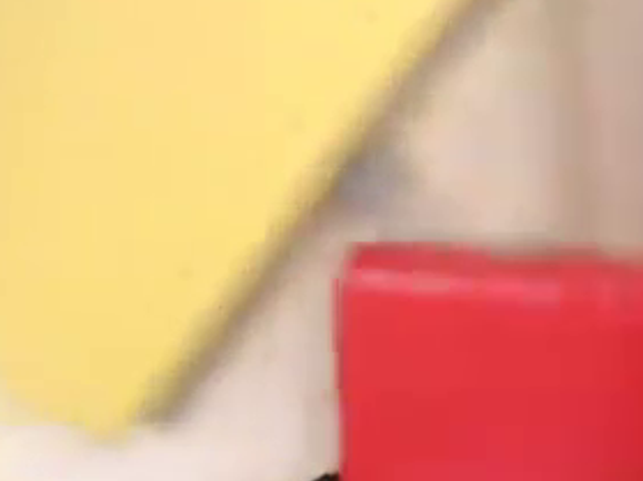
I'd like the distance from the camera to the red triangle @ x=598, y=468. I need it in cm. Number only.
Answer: 11
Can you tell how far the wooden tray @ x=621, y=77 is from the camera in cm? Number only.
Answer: 10
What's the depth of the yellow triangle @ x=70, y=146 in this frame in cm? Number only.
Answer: 10
